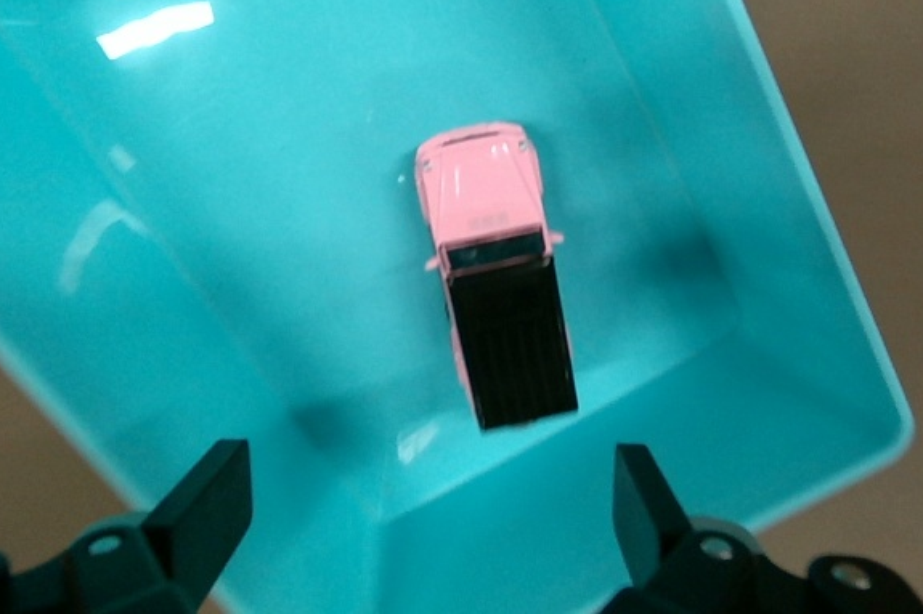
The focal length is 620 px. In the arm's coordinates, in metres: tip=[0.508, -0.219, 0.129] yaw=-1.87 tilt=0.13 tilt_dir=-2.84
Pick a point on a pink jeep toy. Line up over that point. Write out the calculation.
Pink jeep toy: at (477, 173)
Going straight down, the gripper lands at: (431, 296)
Offset right in the picture ≈ 0.019 m
Offset up in the picture ≈ 0.061 m
Picture right, in the arm's axes = (cos(yaw), sin(yaw)) = (cos(-1.87), sin(-1.87)) = (-0.295, -0.956)
Picture up, in the arm's axes = (-sin(yaw), cos(yaw)) = (0.956, -0.295)
Move = offset right × picture right + offset up × picture up = 0.019 × (-0.295, -0.956) + 0.061 × (0.956, -0.295) = (0.053, -0.036) m
New position = tip + move = (0.508, -0.219) + (0.053, -0.036) = (0.561, -0.255) m
Distance to move = √(0.053² + (-0.036)²) = 0.064 m
Lined up before moving (within 0.02 m)? 0.064 ≥ 0.02, so no
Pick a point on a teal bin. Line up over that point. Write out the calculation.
Teal bin: at (220, 40)
Going straight down, the gripper lands at: (431, 296)
Offset right in the picture ≈ -0.085 m
Offset up in the picture ≈ 0.115 m
Picture right, in the arm's axes = (cos(yaw), sin(yaw)) = (cos(-1.87), sin(-1.87)) = (-0.295, -0.956)
Picture up, in the arm's axes = (-sin(yaw), cos(yaw)) = (0.956, -0.295)
Move = offset right × picture right + offset up × picture up = -0.085 × (-0.295, -0.956) + 0.115 × (0.956, -0.295) = (0.135, 0.047) m
New position = tip + move = (0.508, -0.219) + (0.135, 0.047) = (0.643, -0.172) m
Distance to move = √(0.135² + 0.047²) = 0.143 m
Lined up before moving (within 0.02 m)? 0.143 ≥ 0.02, so no
